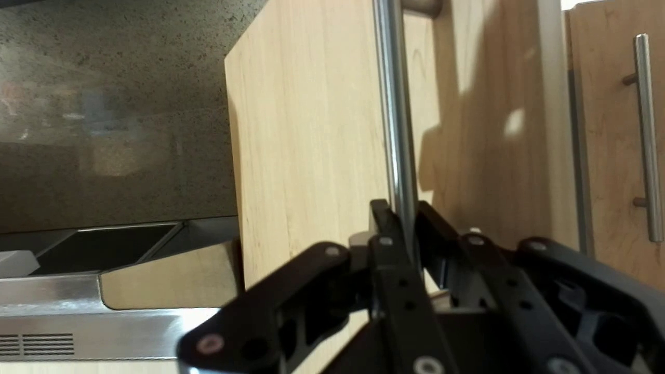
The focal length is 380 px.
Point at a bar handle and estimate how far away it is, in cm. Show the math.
Pixel: (640, 78)
Endpoints: (634, 42), (650, 240)
Size in pixels = sqrt((650 - 634)^2 + (240 - 42)^2) = 199 px
Physical size ≈ 19.6 cm
Distance = focal length * physical size / size in pixels = 380 * 19.6 / 199 = 37.4 cm
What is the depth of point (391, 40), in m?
0.142
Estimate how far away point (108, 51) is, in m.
0.821
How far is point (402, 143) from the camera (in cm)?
14.6
